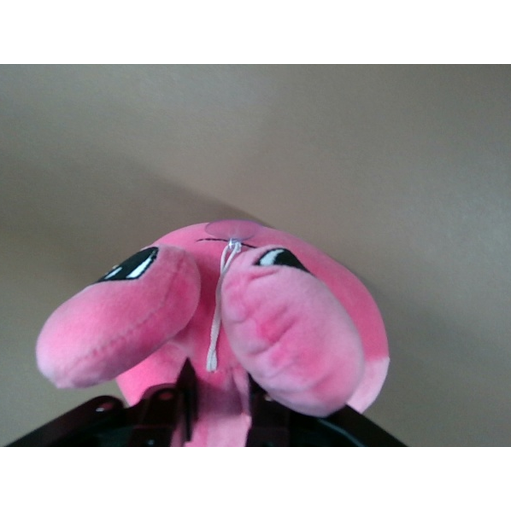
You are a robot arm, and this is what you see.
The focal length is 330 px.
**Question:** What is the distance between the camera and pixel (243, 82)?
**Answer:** 24.0 cm

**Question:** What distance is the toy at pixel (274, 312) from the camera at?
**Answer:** 11.1 cm

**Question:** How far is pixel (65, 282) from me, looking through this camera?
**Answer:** 29.3 cm

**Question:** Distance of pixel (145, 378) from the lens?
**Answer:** 15.5 cm

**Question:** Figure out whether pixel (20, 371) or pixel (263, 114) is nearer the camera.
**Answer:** Pixel (263, 114)

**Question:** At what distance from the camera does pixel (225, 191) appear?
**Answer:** 26.2 cm

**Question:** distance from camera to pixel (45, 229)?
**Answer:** 28.2 cm

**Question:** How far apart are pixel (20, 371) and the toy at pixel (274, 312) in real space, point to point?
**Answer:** 33.4 cm

